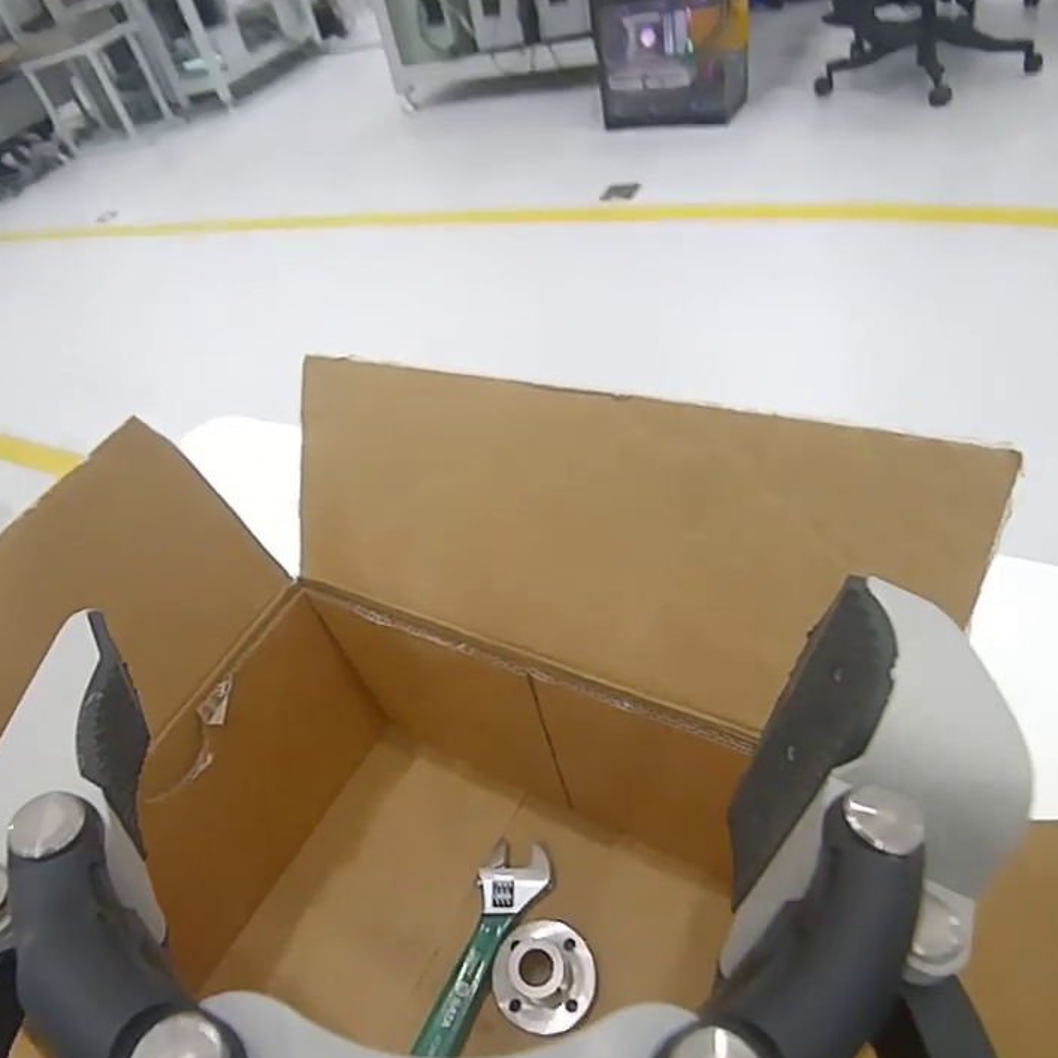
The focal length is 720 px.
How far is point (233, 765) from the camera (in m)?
0.395
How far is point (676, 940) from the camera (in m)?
0.378
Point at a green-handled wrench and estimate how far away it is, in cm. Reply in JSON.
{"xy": [474, 963], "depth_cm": 39.1}
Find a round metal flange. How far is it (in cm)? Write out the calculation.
Location: (550, 964)
Edge pixels: (505, 1018), (583, 939)
Size in pixels = √((583 - 505)² + (1018 - 939)²) = 111 px
Actual size ≈ 5.7 cm
Distance = focal length × actual size / size in pixels = 720 × 5.7 / 111 = 37.0 cm
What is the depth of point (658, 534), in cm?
27.4
